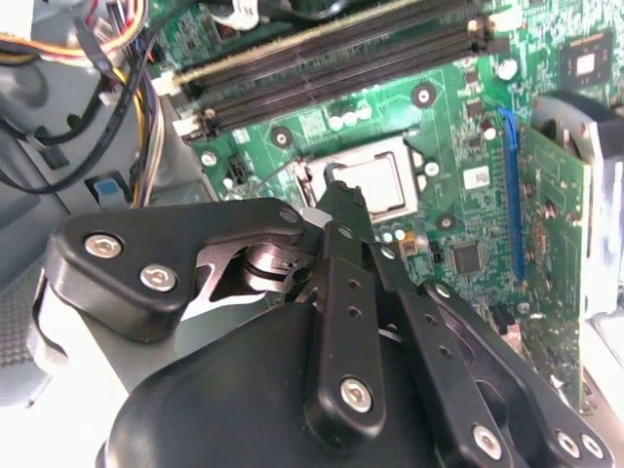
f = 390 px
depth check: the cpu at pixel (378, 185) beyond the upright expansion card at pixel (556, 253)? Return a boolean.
True
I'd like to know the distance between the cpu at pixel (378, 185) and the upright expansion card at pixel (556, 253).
9.0 cm
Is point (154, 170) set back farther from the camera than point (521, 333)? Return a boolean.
False
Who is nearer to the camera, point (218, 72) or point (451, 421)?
Point (451, 421)
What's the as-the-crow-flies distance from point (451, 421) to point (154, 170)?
19.9 cm
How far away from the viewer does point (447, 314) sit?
11.1 cm
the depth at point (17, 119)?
22.6 cm
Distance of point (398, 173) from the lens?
20.8 cm
